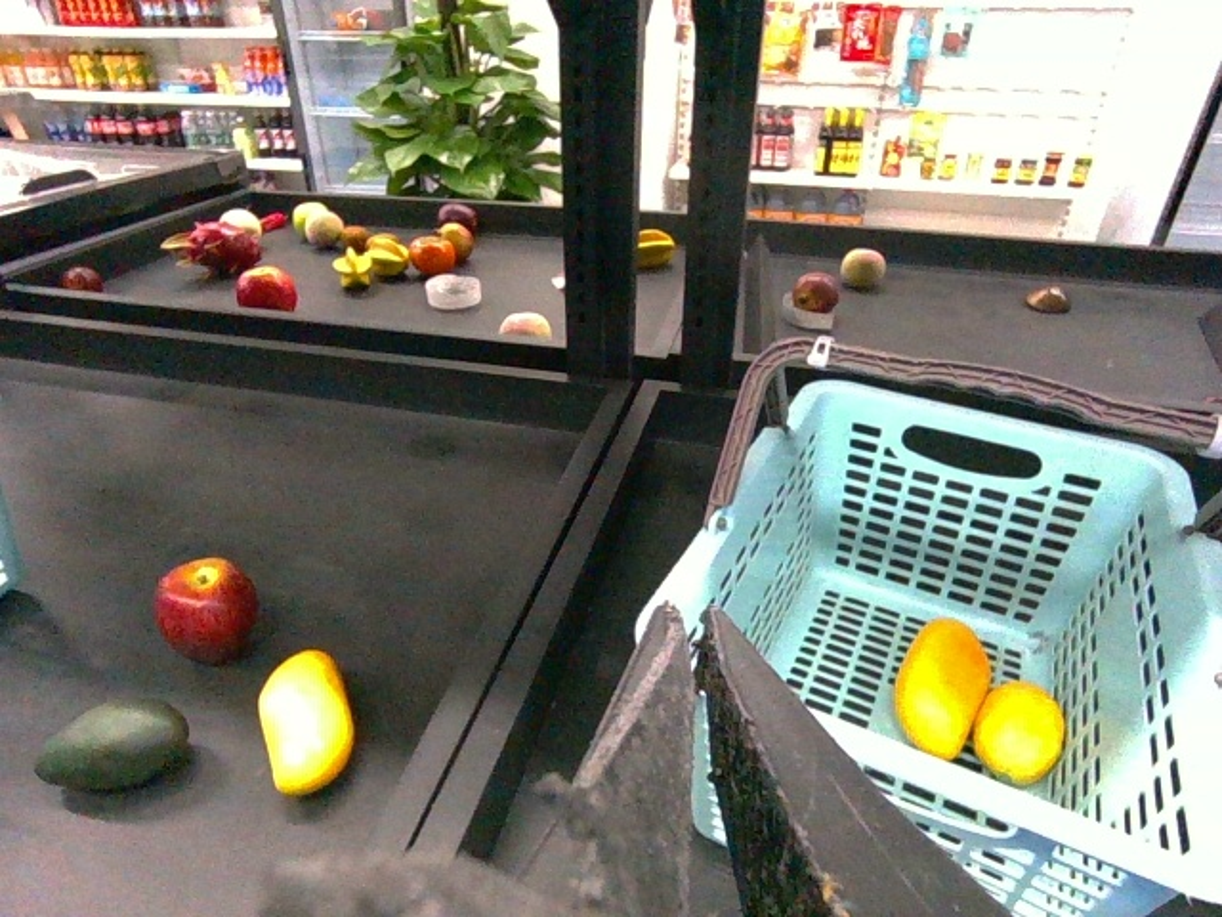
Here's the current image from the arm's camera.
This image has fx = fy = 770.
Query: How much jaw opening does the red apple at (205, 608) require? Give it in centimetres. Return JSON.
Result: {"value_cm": 8.0}
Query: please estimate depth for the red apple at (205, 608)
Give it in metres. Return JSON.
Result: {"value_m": 0.596}
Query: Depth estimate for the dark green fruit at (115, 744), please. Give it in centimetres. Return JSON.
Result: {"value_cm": 51.5}
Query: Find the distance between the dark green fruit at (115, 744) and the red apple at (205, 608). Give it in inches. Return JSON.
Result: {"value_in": 4.5}
